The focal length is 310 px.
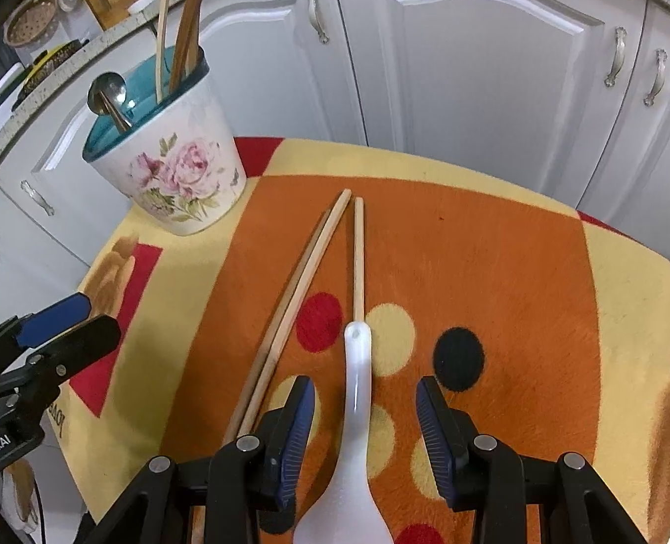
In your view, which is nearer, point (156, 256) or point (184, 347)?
point (184, 347)

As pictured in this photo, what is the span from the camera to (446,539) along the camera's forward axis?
0.095 metres

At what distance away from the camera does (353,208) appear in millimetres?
214

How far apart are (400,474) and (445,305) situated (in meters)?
0.094

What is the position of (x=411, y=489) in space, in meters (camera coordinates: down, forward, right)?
(0.103, 0.114, 0.035)

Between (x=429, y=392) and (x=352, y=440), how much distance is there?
0.183ft

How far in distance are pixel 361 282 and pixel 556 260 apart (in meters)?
0.127

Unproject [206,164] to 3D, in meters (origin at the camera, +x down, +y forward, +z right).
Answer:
(-0.083, 0.207, -0.097)

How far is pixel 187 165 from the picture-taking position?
0.193 metres

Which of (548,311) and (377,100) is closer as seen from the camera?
(548,311)

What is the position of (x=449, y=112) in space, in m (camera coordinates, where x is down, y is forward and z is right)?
(-0.282, 0.448, 0.189)

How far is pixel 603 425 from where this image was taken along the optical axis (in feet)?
0.328

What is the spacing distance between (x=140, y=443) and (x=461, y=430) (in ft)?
0.680

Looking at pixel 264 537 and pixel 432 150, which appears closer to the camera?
pixel 264 537

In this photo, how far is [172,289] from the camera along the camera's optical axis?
220mm

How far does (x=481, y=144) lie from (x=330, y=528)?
0.575 metres

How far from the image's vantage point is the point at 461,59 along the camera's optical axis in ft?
1.149

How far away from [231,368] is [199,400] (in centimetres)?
3.1

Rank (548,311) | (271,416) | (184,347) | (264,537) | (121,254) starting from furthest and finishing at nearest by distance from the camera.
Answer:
(121,254) > (184,347) > (548,311) > (264,537) > (271,416)

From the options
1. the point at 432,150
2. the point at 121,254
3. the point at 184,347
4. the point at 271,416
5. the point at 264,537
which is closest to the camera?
the point at 271,416

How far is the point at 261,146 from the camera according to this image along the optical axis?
0.295m

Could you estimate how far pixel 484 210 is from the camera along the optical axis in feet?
0.619

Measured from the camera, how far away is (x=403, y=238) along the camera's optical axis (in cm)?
19.1
